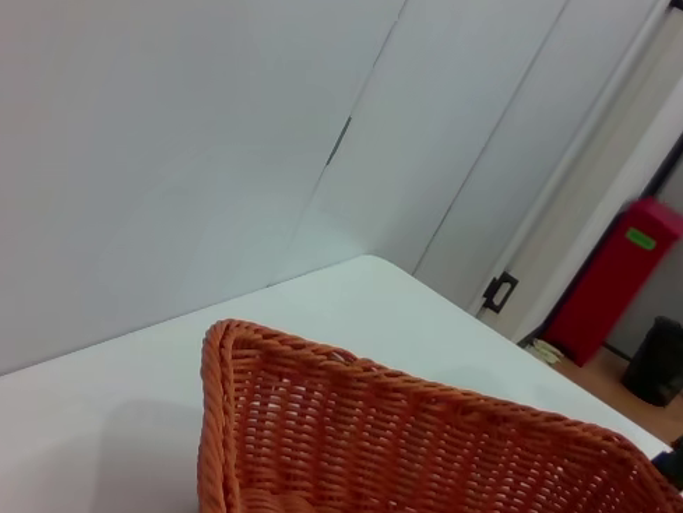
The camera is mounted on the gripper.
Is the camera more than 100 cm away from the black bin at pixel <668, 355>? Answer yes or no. yes
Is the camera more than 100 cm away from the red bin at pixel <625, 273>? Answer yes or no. yes
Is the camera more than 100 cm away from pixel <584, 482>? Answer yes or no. no
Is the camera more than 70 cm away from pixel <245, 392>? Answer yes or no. no
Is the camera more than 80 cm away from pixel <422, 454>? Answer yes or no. no
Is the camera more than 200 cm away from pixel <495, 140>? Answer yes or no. no
